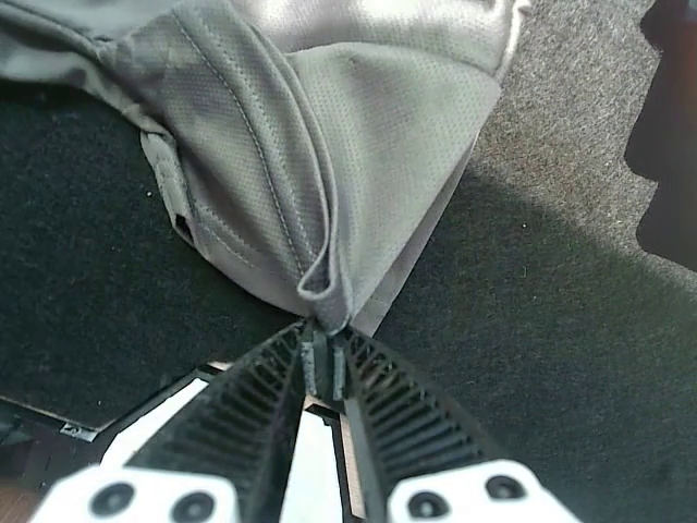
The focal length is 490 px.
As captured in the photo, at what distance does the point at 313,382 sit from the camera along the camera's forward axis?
0.13 metres

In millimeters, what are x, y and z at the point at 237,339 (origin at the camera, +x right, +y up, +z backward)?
(-47, -38, -221)

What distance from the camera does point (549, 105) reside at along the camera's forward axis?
20.0 cm

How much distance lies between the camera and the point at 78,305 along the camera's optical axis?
0.21 meters

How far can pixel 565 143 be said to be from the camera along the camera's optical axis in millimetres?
204

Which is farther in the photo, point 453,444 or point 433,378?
point 433,378

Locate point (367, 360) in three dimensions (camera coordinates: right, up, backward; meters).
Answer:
(0.006, -0.025, -0.117)

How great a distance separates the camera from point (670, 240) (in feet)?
0.72

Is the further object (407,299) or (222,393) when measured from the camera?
(407,299)

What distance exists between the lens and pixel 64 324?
0.21 metres

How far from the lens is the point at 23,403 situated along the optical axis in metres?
0.22

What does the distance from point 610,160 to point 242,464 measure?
19.3cm

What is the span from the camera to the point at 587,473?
25.0 cm

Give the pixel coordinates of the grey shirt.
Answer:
(328, 143)

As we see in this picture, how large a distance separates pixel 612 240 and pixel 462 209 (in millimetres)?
69

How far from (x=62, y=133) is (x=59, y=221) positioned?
0.114 feet

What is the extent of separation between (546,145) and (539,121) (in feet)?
0.03

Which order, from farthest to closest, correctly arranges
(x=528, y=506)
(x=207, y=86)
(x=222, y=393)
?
(x=207, y=86) → (x=222, y=393) → (x=528, y=506)
